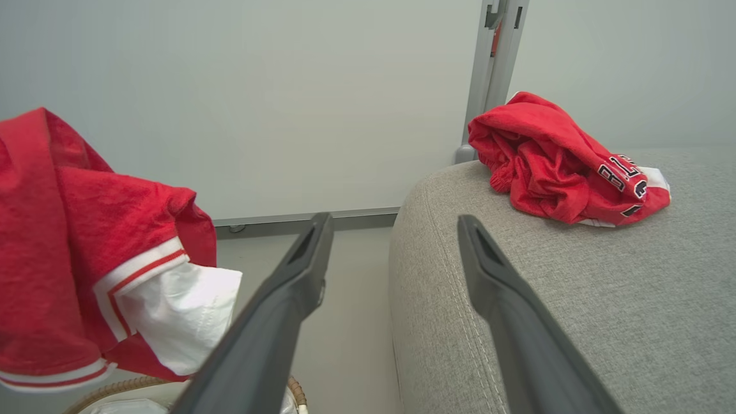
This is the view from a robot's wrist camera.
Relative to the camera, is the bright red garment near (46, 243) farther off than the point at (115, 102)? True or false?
False
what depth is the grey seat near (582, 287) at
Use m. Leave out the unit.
0.223
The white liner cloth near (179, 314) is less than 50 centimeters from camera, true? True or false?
True
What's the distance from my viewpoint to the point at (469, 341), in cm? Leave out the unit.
23.1
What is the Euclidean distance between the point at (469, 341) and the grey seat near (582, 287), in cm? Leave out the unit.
9.3
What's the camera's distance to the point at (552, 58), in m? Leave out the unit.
0.569
